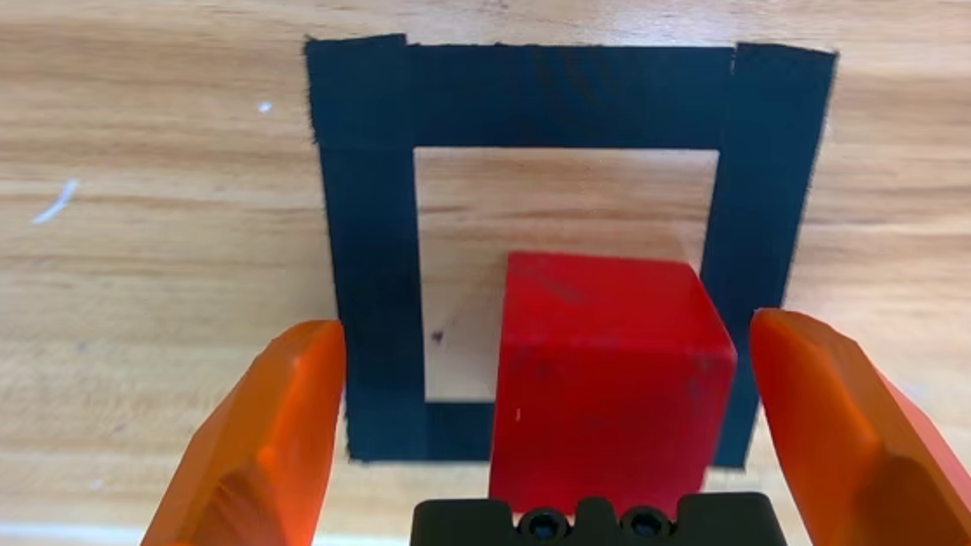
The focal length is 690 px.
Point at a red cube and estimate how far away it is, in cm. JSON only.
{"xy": [618, 357], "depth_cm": 11.2}
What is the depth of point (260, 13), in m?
0.130
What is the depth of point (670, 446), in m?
0.118
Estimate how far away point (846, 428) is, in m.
0.103
